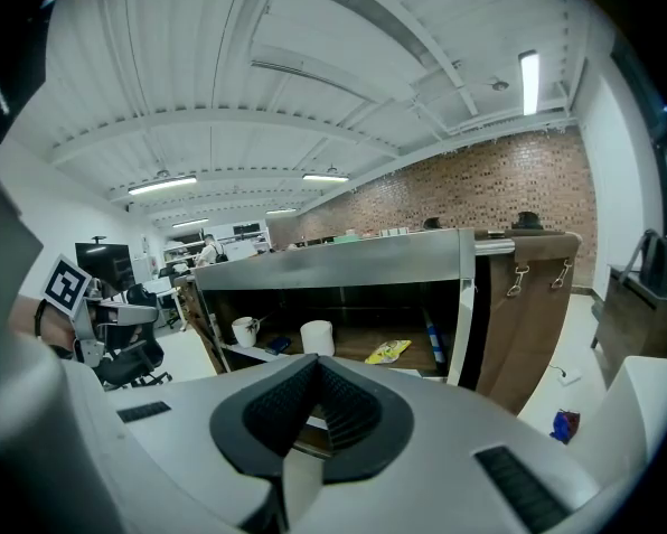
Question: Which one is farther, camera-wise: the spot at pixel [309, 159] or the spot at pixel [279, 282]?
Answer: the spot at pixel [309, 159]

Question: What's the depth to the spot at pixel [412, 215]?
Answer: approx. 3.31 m

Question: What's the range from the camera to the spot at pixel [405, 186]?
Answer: approx. 3.28 m

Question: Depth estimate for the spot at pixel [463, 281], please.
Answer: approx. 0.23 m

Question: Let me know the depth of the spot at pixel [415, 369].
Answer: approx. 0.33 m

